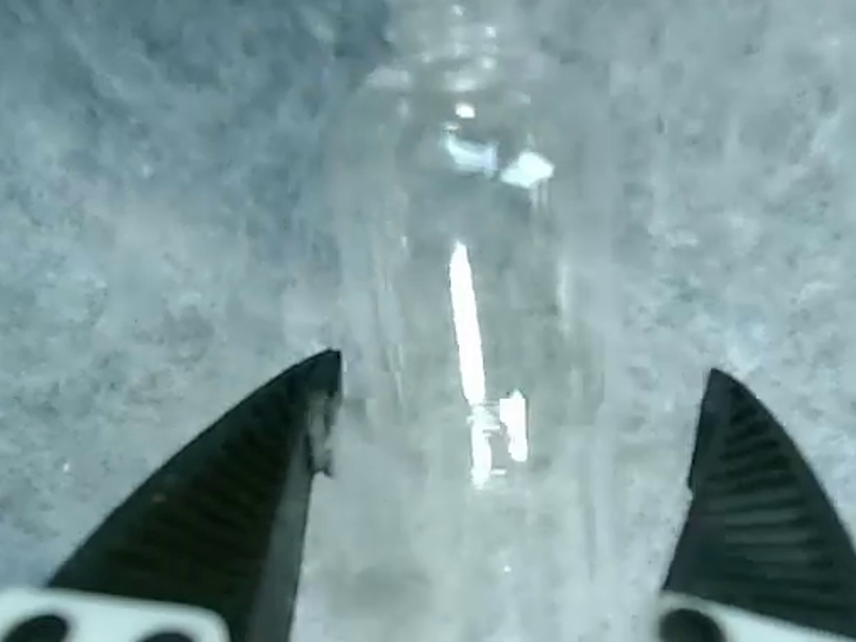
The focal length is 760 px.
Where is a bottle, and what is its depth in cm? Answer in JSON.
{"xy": [475, 362], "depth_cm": 14.8}
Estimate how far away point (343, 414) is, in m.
0.154
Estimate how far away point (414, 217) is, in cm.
13.5
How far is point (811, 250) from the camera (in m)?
0.135
